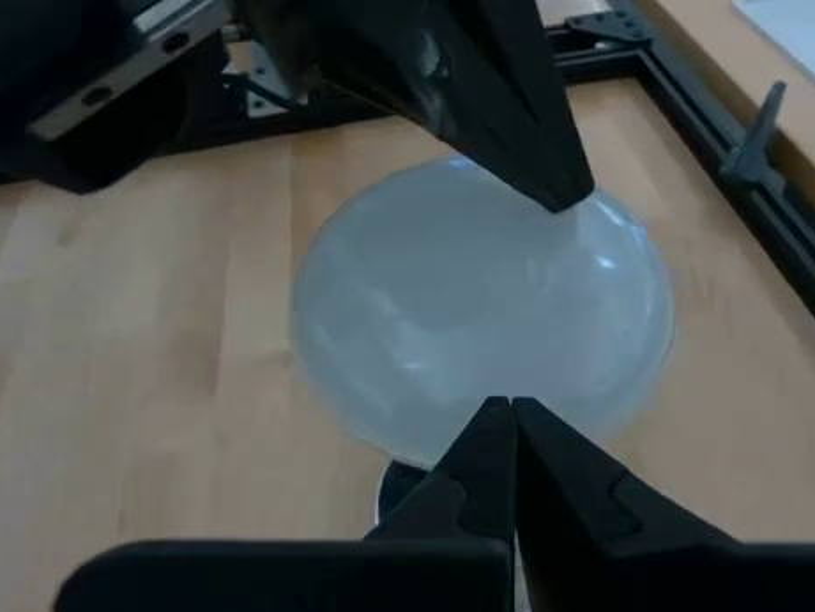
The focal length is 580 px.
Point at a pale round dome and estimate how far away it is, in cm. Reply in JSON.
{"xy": [474, 298], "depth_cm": 15.4}
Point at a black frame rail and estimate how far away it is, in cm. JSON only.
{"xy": [609, 45], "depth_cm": 49.8}
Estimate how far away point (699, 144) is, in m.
0.42
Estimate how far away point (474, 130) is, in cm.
12.6
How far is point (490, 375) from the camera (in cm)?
14.7
